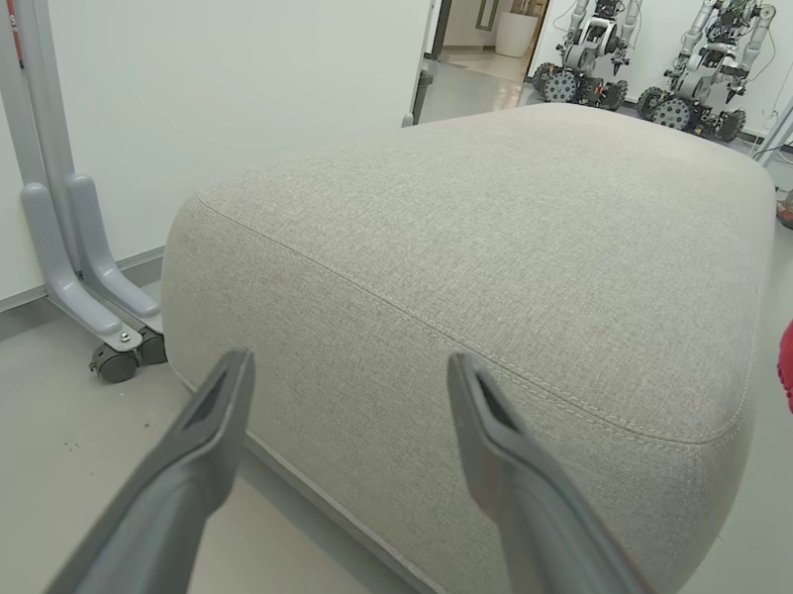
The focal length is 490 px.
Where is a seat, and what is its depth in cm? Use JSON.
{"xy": [494, 218], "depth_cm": 43.9}
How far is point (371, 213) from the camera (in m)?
0.436
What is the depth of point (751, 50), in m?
2.605
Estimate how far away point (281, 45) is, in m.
0.902
